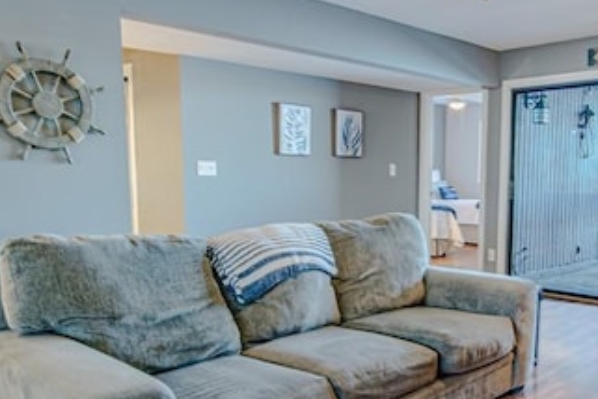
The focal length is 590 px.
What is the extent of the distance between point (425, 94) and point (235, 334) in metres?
5.04

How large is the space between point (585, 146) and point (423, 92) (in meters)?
2.02

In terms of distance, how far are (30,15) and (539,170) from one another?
452 cm

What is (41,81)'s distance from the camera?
3389 mm

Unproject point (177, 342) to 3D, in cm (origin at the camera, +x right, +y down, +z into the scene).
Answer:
(-45, 55, 236)

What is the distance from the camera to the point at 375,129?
6.73 metres

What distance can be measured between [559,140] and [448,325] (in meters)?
3.78

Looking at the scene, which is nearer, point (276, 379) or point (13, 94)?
point (276, 379)

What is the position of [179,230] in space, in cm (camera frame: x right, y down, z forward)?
(-102, 30, 560)

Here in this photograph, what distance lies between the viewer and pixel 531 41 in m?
5.35

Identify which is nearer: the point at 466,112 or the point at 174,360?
the point at 174,360

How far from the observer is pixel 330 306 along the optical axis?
2.94 meters

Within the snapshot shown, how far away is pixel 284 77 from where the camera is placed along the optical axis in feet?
20.0

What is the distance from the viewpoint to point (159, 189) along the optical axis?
5759mm

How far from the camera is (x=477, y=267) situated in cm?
678

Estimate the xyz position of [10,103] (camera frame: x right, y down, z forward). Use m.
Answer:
(-1.37, -0.45, 3.30)

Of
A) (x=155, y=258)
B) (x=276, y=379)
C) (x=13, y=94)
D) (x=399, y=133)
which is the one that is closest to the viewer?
(x=276, y=379)

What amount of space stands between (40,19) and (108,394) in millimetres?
2358

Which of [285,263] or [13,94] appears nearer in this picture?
[285,263]

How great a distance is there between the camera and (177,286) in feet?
8.22

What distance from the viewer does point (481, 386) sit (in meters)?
2.75

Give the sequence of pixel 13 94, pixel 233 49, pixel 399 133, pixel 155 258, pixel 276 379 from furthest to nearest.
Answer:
pixel 399 133
pixel 233 49
pixel 13 94
pixel 155 258
pixel 276 379

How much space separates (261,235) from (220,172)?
2.94 meters
